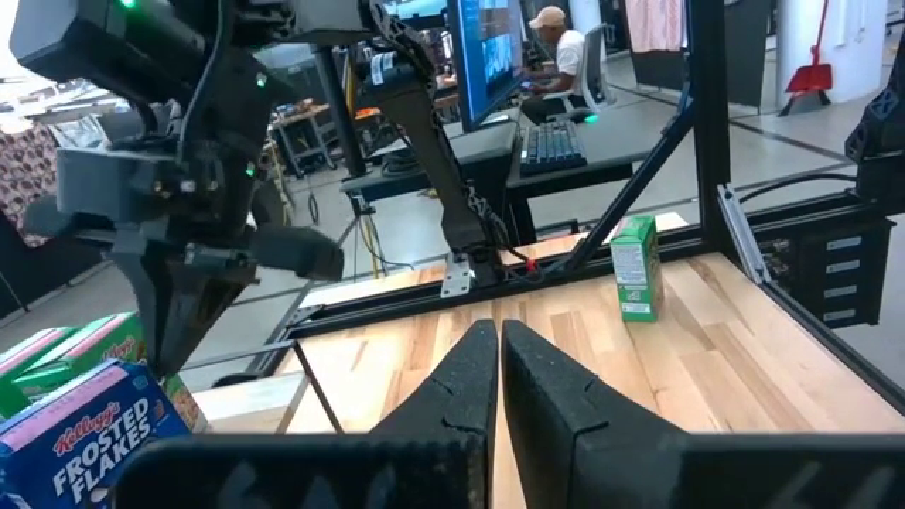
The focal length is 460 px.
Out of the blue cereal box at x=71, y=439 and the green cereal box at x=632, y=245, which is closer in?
blue cereal box

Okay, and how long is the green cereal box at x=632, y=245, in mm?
135

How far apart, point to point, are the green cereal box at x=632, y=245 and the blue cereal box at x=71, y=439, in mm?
535

